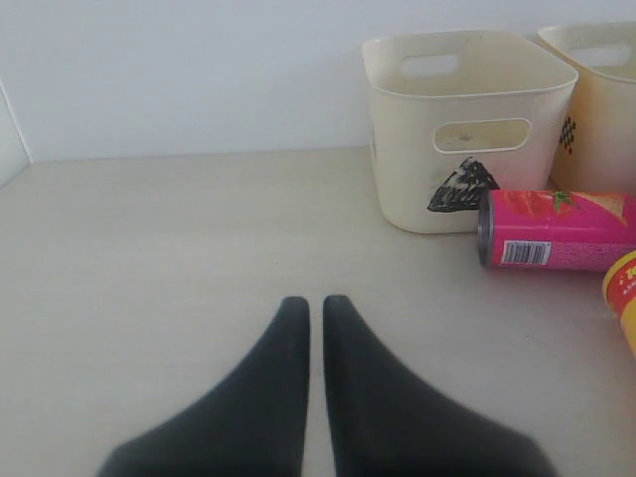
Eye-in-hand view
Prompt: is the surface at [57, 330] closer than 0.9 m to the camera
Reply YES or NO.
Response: YES

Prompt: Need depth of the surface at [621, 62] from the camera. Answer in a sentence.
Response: Its depth is about 0.609 m.

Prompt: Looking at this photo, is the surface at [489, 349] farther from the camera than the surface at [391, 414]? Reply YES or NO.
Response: YES

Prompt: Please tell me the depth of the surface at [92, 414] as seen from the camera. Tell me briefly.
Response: Around 0.329 m.

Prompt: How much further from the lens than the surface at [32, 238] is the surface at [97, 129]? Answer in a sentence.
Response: My estimate is 0.167 m.

